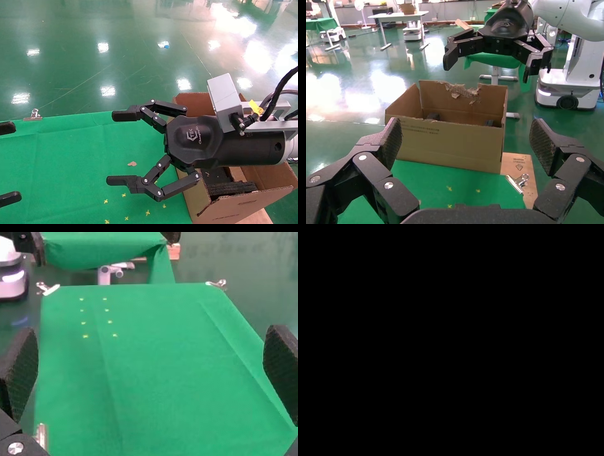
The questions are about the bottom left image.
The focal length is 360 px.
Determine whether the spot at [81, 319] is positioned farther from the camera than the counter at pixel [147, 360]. yes
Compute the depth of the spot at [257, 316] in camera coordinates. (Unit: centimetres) 203.7 cm
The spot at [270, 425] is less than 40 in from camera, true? yes
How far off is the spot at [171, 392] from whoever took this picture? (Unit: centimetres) 78.5 cm
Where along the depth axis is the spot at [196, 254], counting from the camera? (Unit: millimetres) 2679 mm
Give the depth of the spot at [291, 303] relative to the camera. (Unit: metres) 2.159 m
